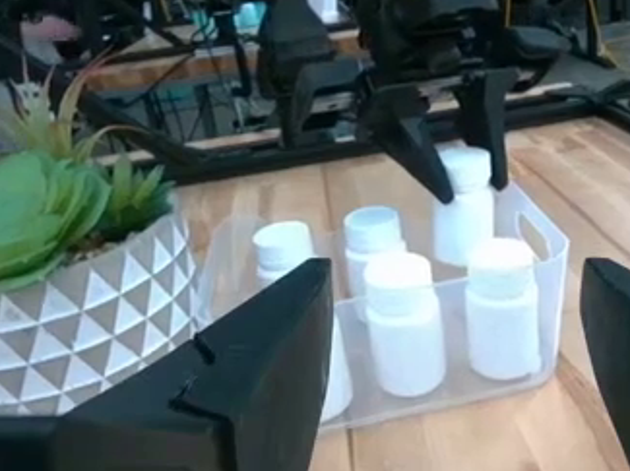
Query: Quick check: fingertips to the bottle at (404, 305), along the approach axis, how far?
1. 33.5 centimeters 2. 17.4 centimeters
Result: 2.
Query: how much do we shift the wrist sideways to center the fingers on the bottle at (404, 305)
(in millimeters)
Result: 15 millimeters left
